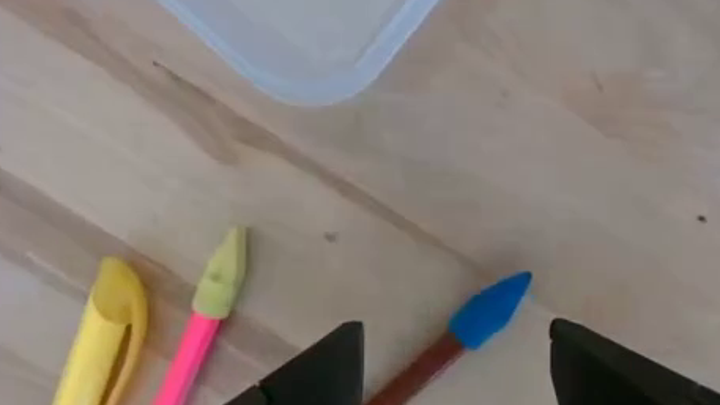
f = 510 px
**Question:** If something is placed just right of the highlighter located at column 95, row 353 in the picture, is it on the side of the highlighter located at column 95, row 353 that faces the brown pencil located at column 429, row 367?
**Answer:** yes

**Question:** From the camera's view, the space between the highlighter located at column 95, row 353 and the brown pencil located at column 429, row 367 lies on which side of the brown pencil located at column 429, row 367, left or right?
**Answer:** left

